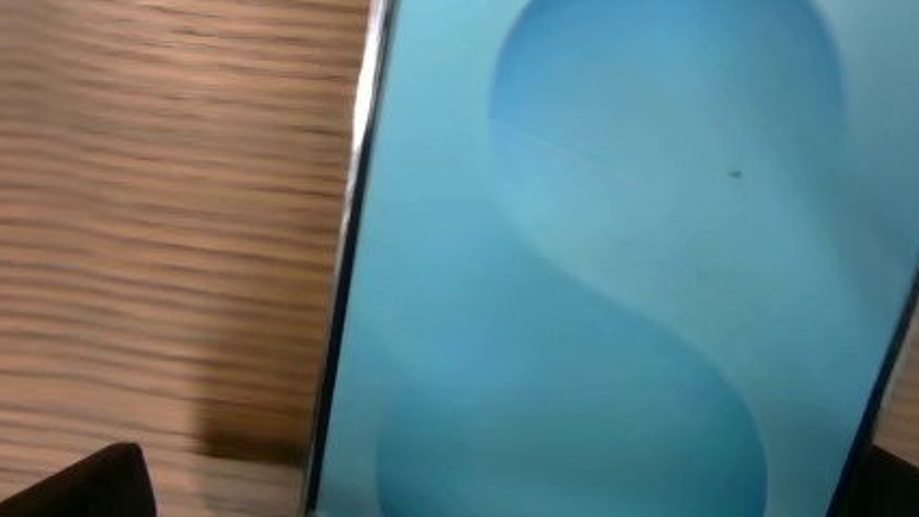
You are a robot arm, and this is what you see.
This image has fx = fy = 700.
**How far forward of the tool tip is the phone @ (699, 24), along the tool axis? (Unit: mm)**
10mm.

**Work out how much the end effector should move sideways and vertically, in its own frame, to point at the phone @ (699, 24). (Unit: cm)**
2.4cm right, 5.9cm up.

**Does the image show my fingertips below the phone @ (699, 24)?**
Yes.

